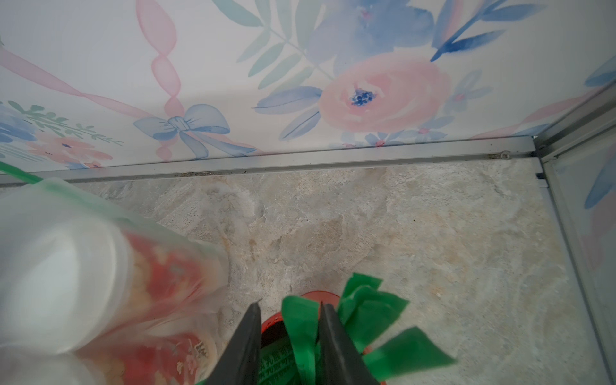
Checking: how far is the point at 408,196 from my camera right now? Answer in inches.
Approximately 12 inches.
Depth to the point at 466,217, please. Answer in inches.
Approximately 11 inches.
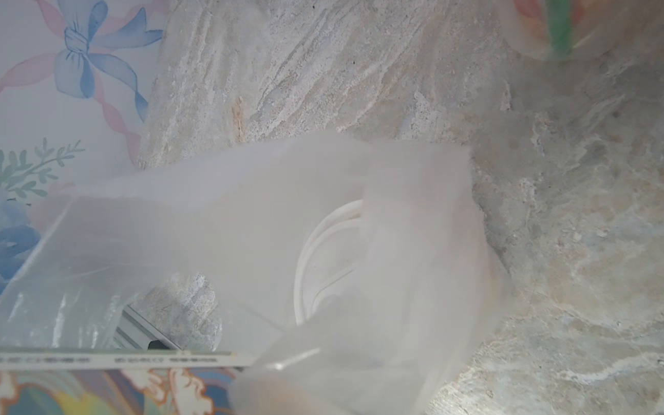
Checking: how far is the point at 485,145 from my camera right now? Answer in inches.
Approximately 12 inches.
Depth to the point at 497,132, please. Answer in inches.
Approximately 12 inches.
